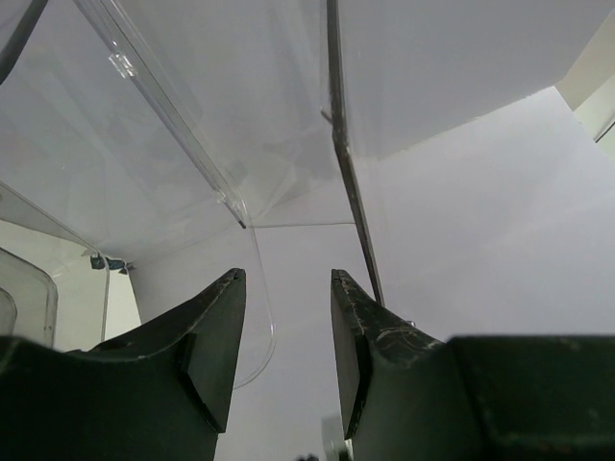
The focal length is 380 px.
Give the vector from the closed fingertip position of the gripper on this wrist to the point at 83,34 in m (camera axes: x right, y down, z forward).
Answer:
(-0.125, -0.136, 0.074)

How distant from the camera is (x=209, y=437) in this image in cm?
9.3

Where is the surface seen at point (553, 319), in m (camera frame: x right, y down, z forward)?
(0.438, 0.147, 0.645)

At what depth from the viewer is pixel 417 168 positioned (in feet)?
2.454

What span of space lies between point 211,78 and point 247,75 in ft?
0.136

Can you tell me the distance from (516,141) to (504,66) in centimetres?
17.3

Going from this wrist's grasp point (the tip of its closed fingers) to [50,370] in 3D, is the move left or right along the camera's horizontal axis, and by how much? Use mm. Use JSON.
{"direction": "left", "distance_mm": 22}

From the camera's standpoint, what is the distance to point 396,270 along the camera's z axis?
0.710m

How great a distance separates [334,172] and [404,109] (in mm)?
169

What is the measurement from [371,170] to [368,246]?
0.510 ft

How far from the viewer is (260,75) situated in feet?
1.431

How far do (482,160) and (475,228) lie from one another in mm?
138

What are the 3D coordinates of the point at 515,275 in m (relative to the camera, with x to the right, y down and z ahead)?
(0.386, 0.074, 0.672)

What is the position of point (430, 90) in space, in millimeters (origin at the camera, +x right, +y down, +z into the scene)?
(210, -231, 604)

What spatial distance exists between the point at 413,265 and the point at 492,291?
0.143 meters

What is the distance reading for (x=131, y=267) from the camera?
2.565ft

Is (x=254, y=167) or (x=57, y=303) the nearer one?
(x=57, y=303)

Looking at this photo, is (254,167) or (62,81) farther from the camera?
(254,167)

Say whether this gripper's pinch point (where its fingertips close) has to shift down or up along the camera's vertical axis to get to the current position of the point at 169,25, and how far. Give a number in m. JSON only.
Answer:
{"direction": "up", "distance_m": 0.202}

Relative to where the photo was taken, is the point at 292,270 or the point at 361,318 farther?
the point at 292,270

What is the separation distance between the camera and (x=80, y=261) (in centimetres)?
57.4

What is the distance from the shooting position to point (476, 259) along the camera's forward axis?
0.689 metres

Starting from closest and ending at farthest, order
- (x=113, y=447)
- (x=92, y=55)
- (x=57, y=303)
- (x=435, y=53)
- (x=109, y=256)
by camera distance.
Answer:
(x=113, y=447) → (x=92, y=55) → (x=57, y=303) → (x=435, y=53) → (x=109, y=256)

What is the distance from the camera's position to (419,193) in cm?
73.5

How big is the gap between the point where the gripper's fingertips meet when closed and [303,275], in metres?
0.603

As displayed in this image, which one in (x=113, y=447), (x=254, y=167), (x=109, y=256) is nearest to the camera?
(x=113, y=447)

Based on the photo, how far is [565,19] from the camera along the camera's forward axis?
1.850 feet
